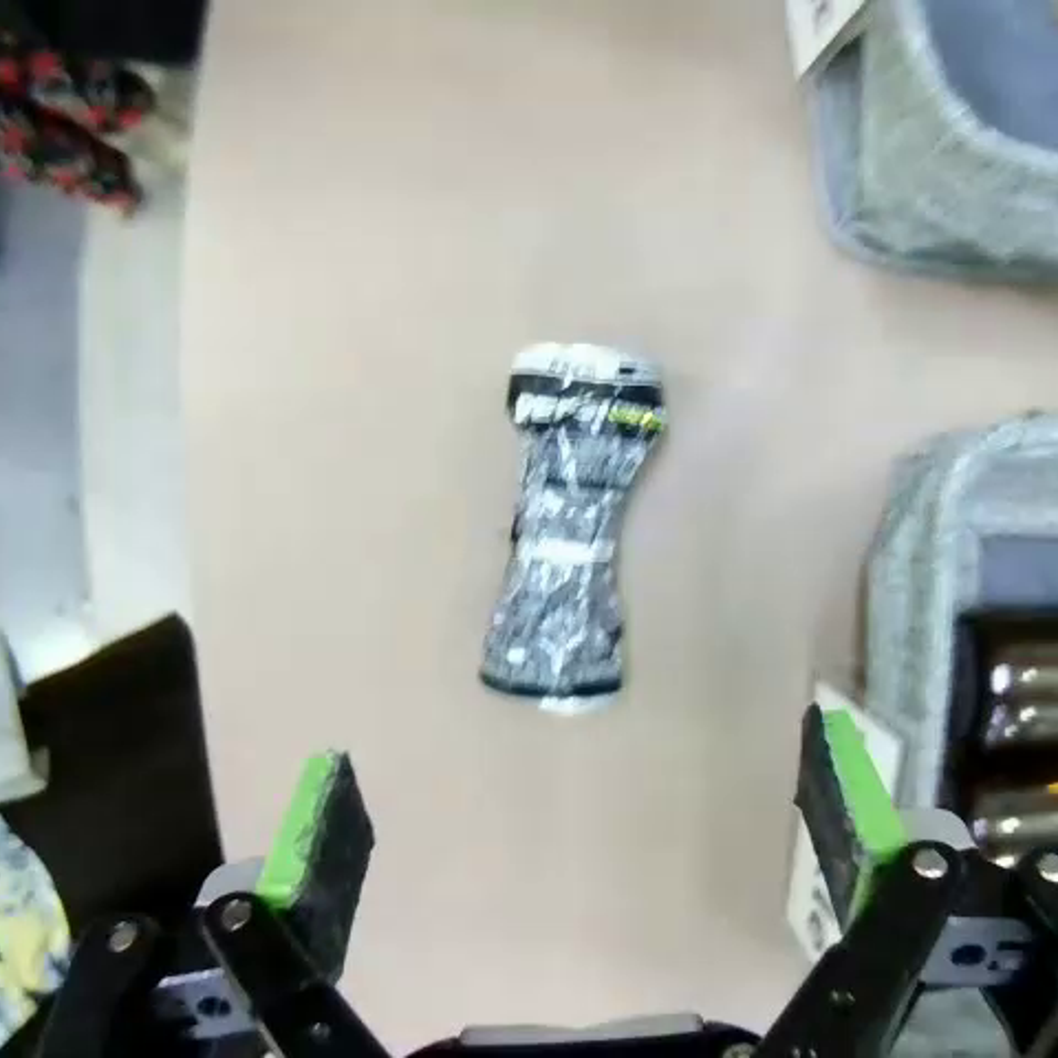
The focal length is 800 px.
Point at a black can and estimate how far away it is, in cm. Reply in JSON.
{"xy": [576, 527], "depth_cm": 28.0}
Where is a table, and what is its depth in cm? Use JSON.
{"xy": [386, 331], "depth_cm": 33.7}
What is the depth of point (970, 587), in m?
0.276
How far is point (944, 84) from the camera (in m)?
0.162
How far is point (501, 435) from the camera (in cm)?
32.7
